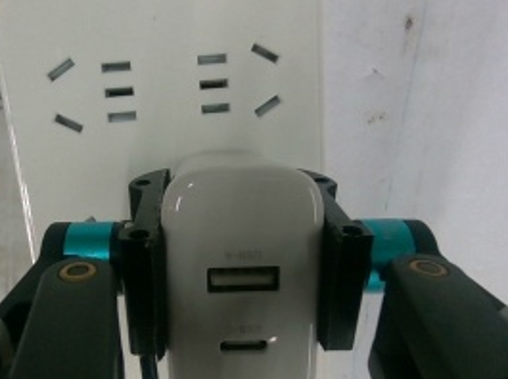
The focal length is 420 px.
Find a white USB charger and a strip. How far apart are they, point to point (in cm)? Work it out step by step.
White USB charger: at (240, 288), depth ~ 8.3 cm
Strip: at (154, 94), depth ~ 11.1 cm
Difference in the image plane ~ 5.1 cm
Depth difference = 11.1 - 8.3 = 2.8 cm
Straight-line distance = sqrt(difference in the image plane**2 + depth difference**2) = sqrt(5.1**2 + 2.8**2) = 5.8 cm
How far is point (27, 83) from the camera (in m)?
0.108
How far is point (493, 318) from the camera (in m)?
0.060
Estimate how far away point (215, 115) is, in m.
0.113
